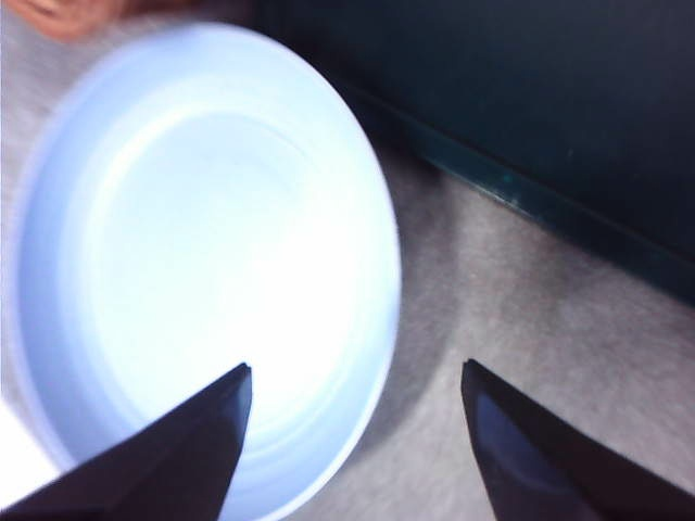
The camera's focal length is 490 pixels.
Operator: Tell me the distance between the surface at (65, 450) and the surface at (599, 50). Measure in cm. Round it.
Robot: The vector from the surface at (65, 450) to the surface at (599, 50) has a length of 27 centimetres.
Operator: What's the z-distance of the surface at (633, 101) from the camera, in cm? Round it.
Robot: Along the camera's viewing axis, the surface at (633, 101) is 15 centimetres out.
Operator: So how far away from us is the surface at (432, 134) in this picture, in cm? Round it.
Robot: Seen from the camera, the surface at (432, 134) lies at a depth of 17 centimetres.
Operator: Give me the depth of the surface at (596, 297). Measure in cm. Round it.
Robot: From where the picture was taken, the surface at (596, 297) is about 15 centimetres away.
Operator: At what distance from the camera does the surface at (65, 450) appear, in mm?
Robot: The depth of the surface at (65, 450) is 225 millimetres.
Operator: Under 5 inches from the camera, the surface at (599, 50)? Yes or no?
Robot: No.
